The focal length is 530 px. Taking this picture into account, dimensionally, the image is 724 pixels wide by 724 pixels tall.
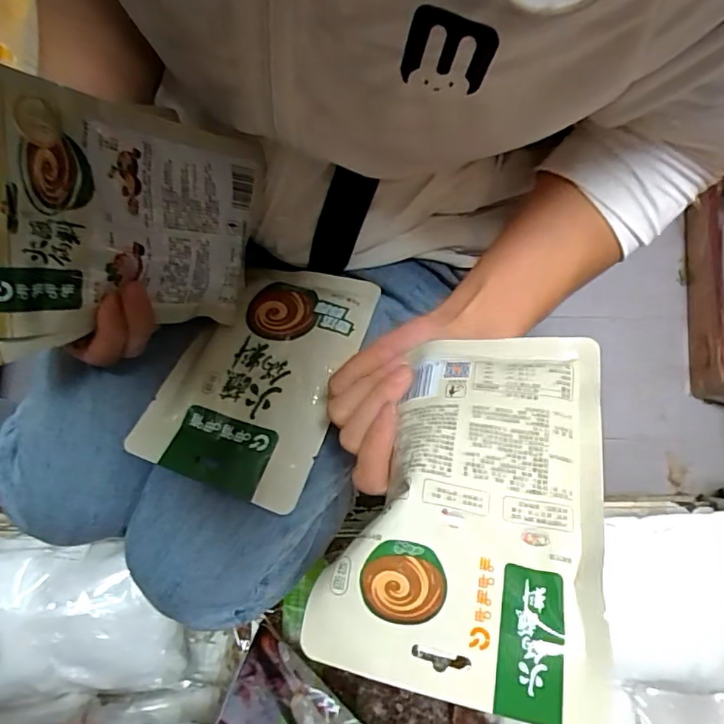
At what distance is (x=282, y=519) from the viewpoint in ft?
1.209

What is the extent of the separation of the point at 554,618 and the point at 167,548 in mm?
248

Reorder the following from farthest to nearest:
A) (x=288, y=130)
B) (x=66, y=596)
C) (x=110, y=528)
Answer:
(x=66, y=596)
(x=110, y=528)
(x=288, y=130)

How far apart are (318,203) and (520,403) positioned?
0.677 feet

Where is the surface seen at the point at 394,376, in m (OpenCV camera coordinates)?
(0.018, 0.008, 0.305)

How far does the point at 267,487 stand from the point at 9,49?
1.743 feet

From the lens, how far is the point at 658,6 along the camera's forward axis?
0.695ft

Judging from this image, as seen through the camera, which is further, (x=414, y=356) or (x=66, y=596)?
(x=66, y=596)

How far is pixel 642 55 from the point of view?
231 mm

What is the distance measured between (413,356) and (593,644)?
166mm

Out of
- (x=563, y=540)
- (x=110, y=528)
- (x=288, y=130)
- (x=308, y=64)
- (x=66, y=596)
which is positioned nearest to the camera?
(x=563, y=540)

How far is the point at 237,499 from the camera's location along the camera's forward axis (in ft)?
1.167

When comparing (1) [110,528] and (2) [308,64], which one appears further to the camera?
(1) [110,528]

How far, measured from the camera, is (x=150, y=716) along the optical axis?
52.3cm

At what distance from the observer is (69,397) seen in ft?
1.166

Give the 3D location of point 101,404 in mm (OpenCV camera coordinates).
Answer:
(-181, 29, 358)

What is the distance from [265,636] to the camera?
433 millimetres

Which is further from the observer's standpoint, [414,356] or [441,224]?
[441,224]

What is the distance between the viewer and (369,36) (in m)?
0.251

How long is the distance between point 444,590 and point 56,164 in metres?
0.276

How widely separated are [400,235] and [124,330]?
0.200 metres

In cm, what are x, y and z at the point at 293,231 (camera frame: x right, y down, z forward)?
(-5.2, -9.8, 39.6)

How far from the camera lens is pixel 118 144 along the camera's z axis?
0.289 metres
